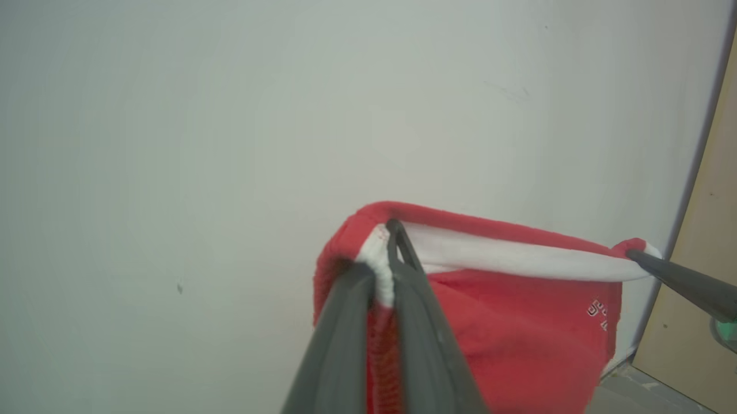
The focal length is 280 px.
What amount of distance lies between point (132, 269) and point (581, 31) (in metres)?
0.707

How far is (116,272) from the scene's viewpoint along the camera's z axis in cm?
23.3

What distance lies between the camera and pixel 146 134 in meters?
0.229

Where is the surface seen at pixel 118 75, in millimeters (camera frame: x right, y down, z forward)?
(-196, -97, 215)

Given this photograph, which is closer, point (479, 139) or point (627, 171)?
point (479, 139)

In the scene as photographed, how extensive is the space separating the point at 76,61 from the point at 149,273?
178mm

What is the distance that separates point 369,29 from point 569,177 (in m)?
0.452

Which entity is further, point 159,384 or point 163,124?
point 159,384

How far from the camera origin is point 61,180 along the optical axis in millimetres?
208

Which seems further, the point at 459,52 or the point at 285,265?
the point at 459,52

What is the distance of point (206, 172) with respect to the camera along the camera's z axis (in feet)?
0.831

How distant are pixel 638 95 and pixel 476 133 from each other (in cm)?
52.7

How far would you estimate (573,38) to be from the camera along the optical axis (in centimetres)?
46.3

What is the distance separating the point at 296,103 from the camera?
27.9 centimetres

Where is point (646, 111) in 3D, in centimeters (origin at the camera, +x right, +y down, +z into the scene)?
(67.4, -21.0, 65.5)

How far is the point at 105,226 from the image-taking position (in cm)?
22.5

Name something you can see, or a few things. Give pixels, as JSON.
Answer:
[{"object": "garment", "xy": [506, 328]}, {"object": "beige panel", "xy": [700, 222]}]

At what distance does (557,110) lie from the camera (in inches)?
18.46
